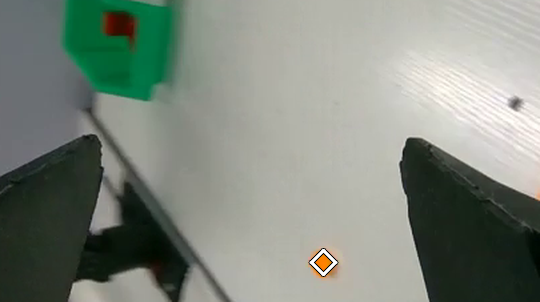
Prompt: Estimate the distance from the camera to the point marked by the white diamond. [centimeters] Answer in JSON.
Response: {"answer_cm": 43.9}

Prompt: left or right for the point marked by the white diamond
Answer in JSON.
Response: {"answer": "right"}

